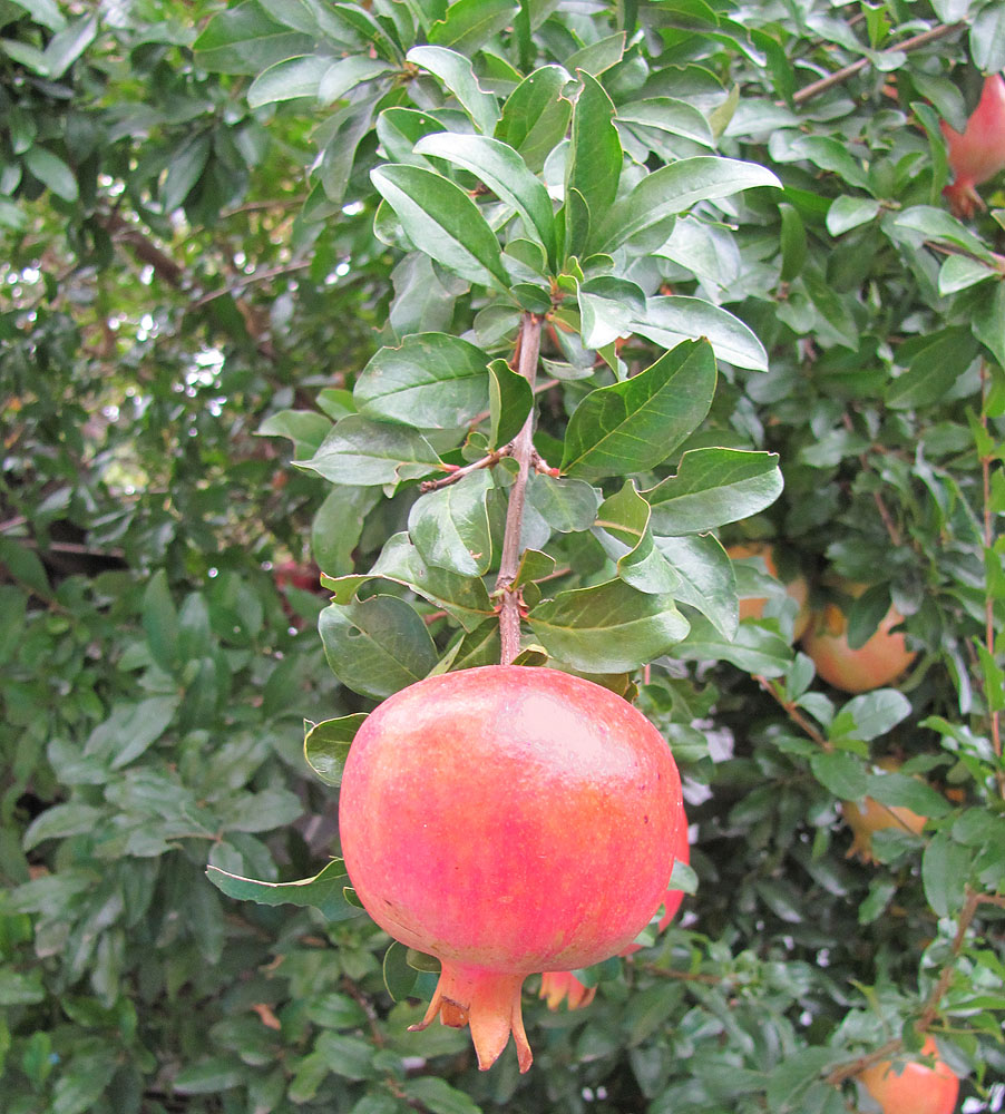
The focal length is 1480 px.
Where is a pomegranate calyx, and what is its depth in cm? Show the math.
Location: (481, 1010)
Edges: (440, 975), (533, 1056)
Apparent size = sqrt((533 - 440)**2 + (1056 - 975)**2) = 123 px
True size ~ 3.1 cm
Distance = focal length * true size / apparent size = 1480 * 3.1 / 123 = 37.3 cm
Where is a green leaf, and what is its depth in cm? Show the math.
Location: (676, 195)
Edges: (592, 237), (761, 166)
Apparent size = sqrt((761 - 592)**2 + (237 - 166)**2) = 183 px
True size ~ 5.2 cm
Distance = focal length * true size / apparent size = 1480 * 5.2 / 183 = 42.1 cm
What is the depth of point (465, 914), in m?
0.342
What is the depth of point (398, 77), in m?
0.529
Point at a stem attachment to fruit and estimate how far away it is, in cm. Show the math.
Location: (516, 497)
Edges: (506, 664), (533, 313)
Apparent size = sqrt((533 - 506)**2 + (664 - 313)**2) = 352 px
True size ~ 9.5 cm
Distance = focal length * true size / apparent size = 1480 * 9.5 / 352 = 39.9 cm
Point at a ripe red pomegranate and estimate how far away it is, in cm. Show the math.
Location: (506, 832)
Edges: (479, 1066), (536, 668)
Apparent size = sqrt((536 - 479)**2 + (1066 - 668)**2) = 402 px
True size ~ 9.5 cm
Distance = focal length * true size / apparent size = 1480 * 9.5 / 402 = 35.0 cm
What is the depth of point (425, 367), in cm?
42.5
